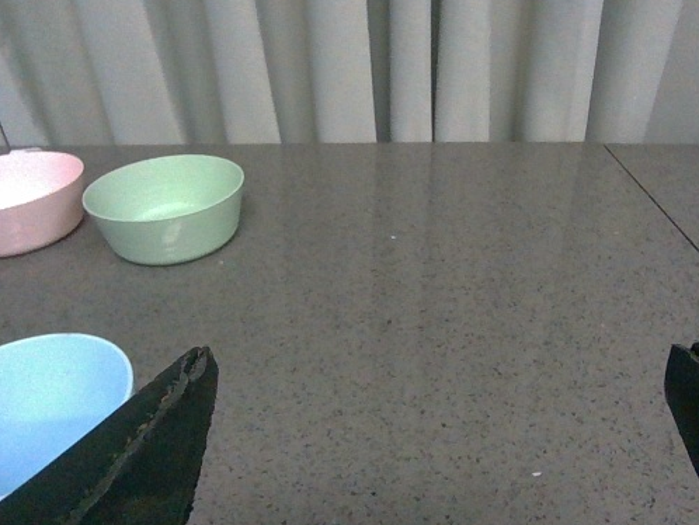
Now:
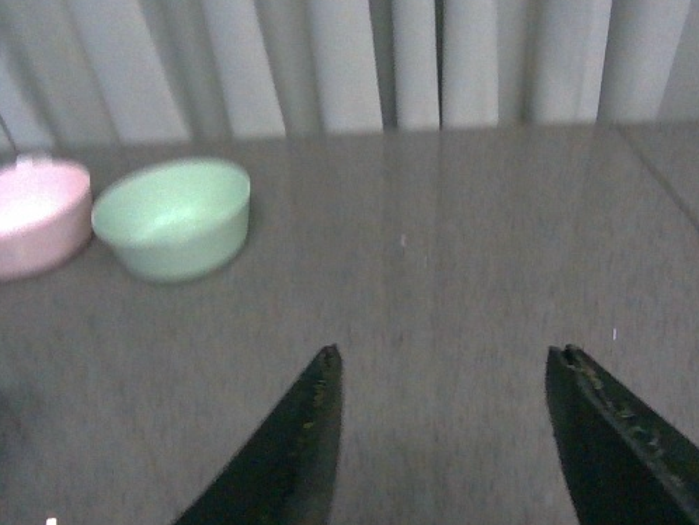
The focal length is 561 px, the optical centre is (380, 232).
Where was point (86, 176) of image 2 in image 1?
[79, 166]
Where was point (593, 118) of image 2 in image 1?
[581, 140]
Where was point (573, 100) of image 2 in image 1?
[562, 121]
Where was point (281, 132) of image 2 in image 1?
[276, 140]
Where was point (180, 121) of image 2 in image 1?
[176, 125]
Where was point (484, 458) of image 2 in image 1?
[470, 434]
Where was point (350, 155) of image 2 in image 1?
[343, 161]
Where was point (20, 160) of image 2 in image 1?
[13, 150]
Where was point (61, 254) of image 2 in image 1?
[48, 236]
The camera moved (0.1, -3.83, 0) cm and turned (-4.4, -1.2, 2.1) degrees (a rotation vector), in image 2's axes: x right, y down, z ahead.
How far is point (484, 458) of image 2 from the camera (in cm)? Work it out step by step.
In image 1: (470, 434)
Lens distortion: small
Without the rotation = (470, 434) rotated by (4.4, 1.2, -2.1) degrees = (486, 384)
Shift in y = 384 − 458 = -74 px
Pixels from centre = 384 − 232 = 152 px
Depth = (focal length × move down − pixels from centre × move ahead) ÷ shift = (561 × (-3.83) − 152 × 0) ÷ (-74) = (-2148.63 − 0) ÷ (-74) = -2148.63 ÷ (-74) = 29.0 cm
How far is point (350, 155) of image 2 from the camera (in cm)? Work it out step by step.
In image 1: (343, 161)
Lens distortion: small
Without the rotation = (343, 161) rotated by (4.4, 1.2, -2.1) degrees = (351, 118)
Shift in y = 118 − 155 = -37 px
Pixels from centre = 118 − 232 = -114 px
Depth = (focal length × move down − pixels from centre × move ahead) ÷ shift = (561 × (-3.83) − (-114) × 0) ÷ (-37) = (-2148.63 − 0) ÷ (-37) = -2148.63 ÷ (-37) = 58.1 cm
